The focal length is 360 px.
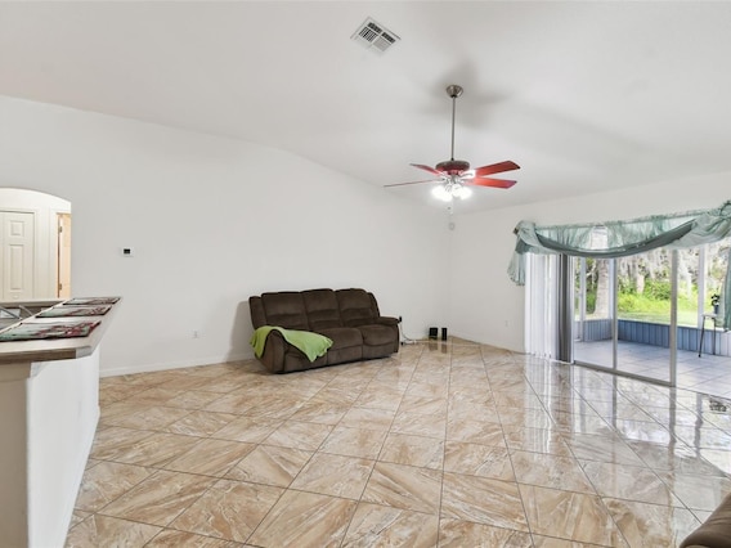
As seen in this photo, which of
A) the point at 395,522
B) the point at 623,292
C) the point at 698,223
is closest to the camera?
the point at 395,522

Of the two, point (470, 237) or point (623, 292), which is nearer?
point (623, 292)

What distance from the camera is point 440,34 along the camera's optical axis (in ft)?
8.53

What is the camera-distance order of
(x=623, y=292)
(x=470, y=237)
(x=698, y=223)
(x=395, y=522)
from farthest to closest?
(x=470, y=237), (x=623, y=292), (x=698, y=223), (x=395, y=522)

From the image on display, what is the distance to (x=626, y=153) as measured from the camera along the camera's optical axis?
3.84 meters

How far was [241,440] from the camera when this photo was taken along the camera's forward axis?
9.37 feet

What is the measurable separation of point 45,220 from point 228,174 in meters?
2.83

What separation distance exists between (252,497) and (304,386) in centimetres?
203

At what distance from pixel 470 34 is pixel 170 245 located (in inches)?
162

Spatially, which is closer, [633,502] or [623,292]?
[633,502]

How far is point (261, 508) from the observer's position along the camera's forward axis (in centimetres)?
206

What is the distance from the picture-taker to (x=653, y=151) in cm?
370

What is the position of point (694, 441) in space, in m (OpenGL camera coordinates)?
(2.66, -1.36, -2.91)

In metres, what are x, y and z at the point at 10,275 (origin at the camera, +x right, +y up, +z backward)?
(-4.91, -0.03, -5.12)

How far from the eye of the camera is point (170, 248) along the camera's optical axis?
4.73m

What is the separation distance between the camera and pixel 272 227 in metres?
5.49

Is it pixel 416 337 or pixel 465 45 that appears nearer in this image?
pixel 465 45

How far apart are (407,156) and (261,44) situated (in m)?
2.42

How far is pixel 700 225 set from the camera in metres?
3.88

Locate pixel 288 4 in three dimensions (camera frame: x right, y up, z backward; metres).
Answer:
(-0.52, 1.84, -2.50)

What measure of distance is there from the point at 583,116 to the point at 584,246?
2265 millimetres

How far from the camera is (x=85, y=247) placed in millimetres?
4266

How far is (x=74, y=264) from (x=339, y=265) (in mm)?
3486
